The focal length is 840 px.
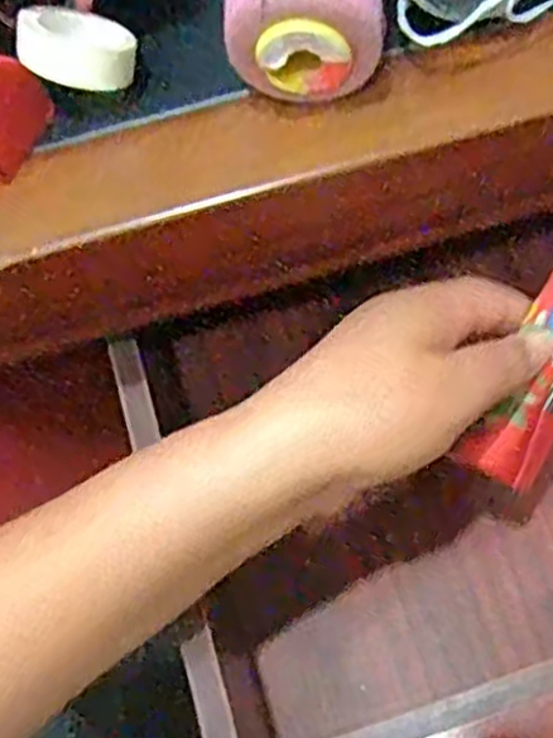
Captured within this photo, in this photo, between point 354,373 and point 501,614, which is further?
point 501,614

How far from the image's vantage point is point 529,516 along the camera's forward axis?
0.39 metres

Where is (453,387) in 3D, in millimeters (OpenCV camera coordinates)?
(60, 7, 275)

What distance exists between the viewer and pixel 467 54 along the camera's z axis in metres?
0.29

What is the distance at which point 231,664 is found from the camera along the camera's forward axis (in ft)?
1.26

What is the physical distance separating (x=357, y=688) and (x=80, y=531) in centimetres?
16.6

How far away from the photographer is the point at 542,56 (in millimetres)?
289

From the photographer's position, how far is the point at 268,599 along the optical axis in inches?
15.59

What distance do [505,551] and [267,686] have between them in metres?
0.13

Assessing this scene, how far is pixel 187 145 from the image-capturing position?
29.9 centimetres

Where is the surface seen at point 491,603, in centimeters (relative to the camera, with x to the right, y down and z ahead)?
(10.2, 11.2, 37.9)

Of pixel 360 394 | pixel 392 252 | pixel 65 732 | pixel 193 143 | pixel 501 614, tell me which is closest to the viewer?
pixel 360 394

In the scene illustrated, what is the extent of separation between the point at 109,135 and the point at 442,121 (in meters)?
0.11

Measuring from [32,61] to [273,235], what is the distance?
9.2 centimetres

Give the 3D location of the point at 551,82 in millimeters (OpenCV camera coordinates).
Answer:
(93, -95, 284)

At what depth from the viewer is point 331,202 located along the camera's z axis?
30.0 centimetres

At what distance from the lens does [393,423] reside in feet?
0.89

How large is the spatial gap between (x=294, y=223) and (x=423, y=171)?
0.158 feet

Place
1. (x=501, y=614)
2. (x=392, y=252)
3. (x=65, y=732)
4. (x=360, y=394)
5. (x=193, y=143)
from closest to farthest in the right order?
(x=360, y=394)
(x=193, y=143)
(x=392, y=252)
(x=501, y=614)
(x=65, y=732)

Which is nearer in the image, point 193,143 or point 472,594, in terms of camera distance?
point 193,143

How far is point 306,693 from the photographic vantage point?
0.37m

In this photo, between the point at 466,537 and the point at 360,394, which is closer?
the point at 360,394

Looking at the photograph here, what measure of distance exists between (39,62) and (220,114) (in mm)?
57
